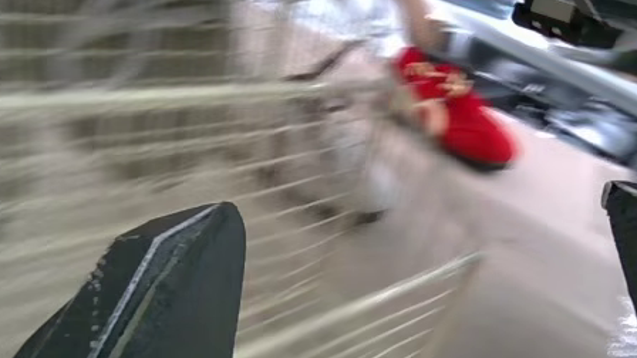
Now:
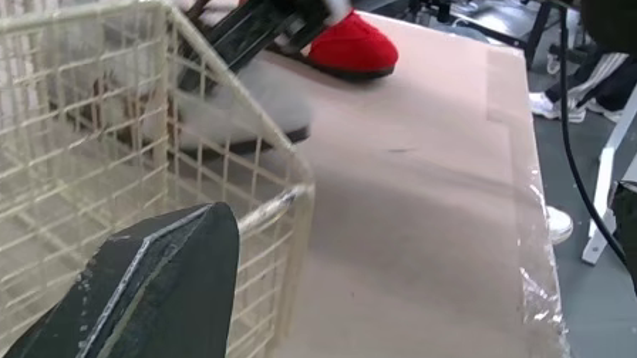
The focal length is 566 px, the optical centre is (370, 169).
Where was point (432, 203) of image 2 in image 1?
[535, 296]
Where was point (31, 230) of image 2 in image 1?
hidden
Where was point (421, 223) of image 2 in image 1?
[523, 311]
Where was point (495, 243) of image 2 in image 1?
[589, 346]
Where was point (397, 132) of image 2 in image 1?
[507, 224]
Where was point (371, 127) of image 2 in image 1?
[485, 213]
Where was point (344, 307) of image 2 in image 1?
out of view
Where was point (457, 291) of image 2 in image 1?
out of view
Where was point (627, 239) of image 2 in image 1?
on the gripper
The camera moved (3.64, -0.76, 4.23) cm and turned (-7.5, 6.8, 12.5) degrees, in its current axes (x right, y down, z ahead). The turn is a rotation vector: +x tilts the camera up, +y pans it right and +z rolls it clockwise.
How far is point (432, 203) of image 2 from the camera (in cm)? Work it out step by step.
Match in image 1: (535, 296)
Lens distortion: small
With the camera's turn undone = (535, 296) rotated by (7.5, -6.8, -12.5) degrees = (477, 188)
Parallax in x = 477 - 432 = 45 px
Pixels from centre = 477 - 370 = 107 px
Depth = (focal length * move right - pixels from centre * move ahead) / parallax = (566 * 3.64 - 107 * 4.23) / 45 = (2060.24 - 452.61) / 45 = 1607.63 / 45 = 35.7 cm
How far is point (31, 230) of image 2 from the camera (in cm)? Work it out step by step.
Match in image 1: hidden, so can't triangulate
Depth by eye ≈ 26.5 cm
